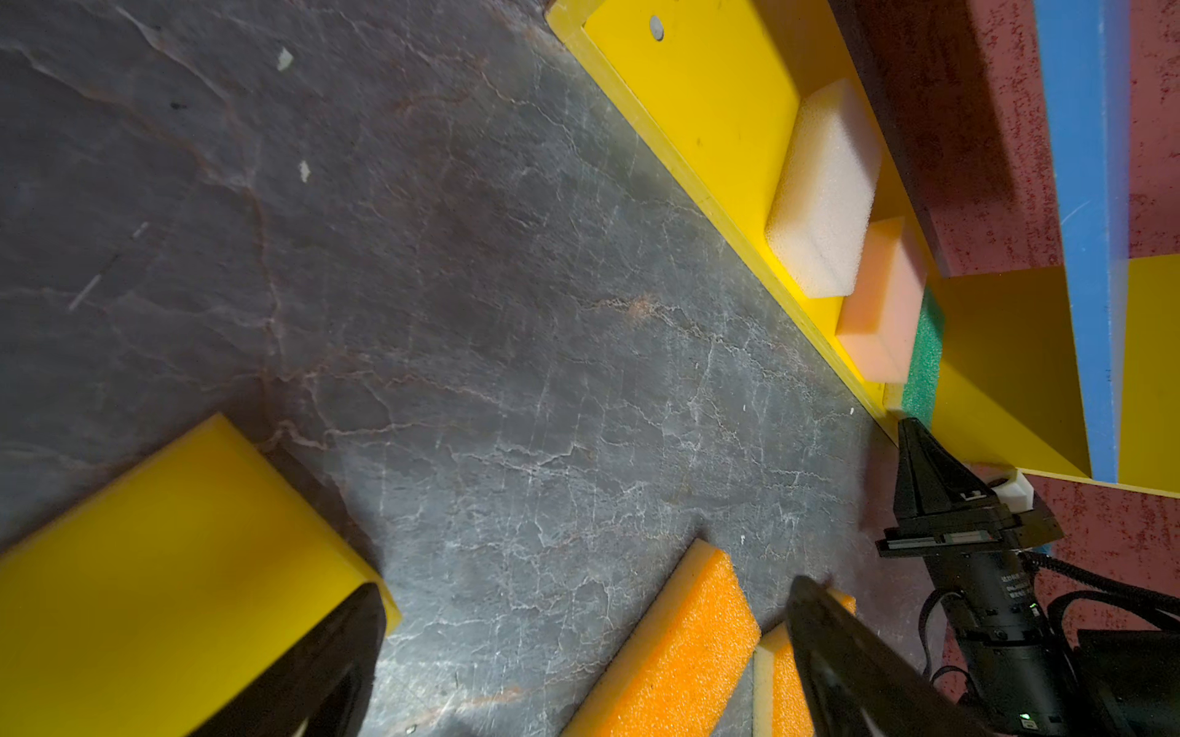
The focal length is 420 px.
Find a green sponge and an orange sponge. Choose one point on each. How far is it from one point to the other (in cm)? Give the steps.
Green sponge: at (907, 397), depth ≈ 36.6 cm
Orange sponge: at (780, 704), depth ≈ 27.3 cm
Difference across the image ≈ 24.0 cm
Depth difference = 36.6 - 27.3 = 9.3 cm
Total distance = sqrt(difference across the image^2 + depth difference^2) = sqrt(24.0^2 + 9.3^2) = 25.7 cm
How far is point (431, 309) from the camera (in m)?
0.148
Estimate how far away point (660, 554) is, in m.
0.225
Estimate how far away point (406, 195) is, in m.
0.142
